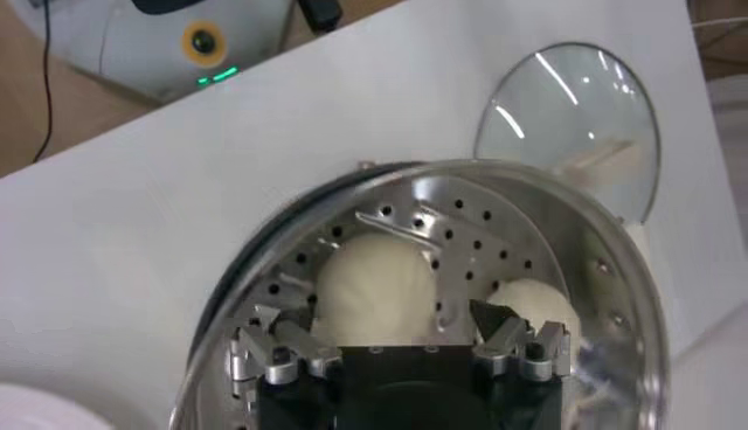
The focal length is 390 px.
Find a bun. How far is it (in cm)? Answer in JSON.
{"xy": [376, 283], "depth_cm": 22.5}
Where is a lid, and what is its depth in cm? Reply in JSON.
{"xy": [573, 123], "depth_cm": 47.9}
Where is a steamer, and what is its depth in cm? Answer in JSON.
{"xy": [491, 228], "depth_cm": 28.2}
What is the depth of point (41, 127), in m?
0.926
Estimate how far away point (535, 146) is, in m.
0.464
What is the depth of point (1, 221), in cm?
31.3
